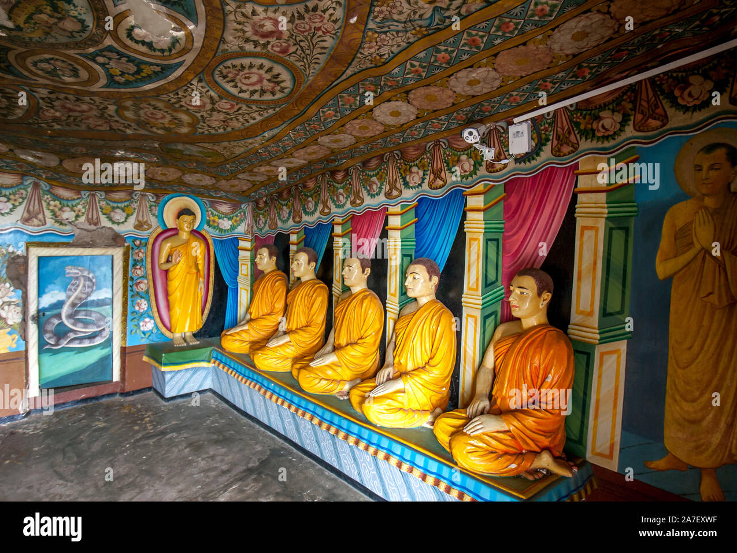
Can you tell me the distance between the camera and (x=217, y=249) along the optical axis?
6013 millimetres

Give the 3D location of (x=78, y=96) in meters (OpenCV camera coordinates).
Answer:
(-2.07, -1.28, 2.62)

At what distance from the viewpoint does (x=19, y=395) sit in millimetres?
4559

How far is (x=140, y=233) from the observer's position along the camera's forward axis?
539 cm

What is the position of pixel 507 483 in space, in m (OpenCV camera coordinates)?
(0.86, 1.28, 2.27)

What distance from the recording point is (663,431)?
213 centimetres

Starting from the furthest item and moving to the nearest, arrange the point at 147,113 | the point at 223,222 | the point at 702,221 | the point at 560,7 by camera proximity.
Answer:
the point at 223,222
the point at 147,113
the point at 702,221
the point at 560,7

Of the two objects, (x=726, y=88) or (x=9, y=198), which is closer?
(x=726, y=88)

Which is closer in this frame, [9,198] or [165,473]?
[165,473]

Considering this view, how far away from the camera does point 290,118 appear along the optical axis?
9.76ft

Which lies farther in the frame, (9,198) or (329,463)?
(9,198)

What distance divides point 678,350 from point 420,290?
5.89 ft

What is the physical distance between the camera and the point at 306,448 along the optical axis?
3.75m

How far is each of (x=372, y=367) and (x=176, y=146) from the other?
2.98 m

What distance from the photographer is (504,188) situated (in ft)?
9.80

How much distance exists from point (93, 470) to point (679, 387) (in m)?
4.65

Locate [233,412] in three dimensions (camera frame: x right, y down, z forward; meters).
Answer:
(-1.74, 1.76, 4.75)

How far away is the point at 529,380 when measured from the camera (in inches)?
97.3

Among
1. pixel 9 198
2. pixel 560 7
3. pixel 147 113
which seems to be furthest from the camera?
pixel 9 198

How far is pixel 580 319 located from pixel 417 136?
1977mm

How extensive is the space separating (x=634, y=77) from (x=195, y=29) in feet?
8.04

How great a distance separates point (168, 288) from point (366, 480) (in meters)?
4.18
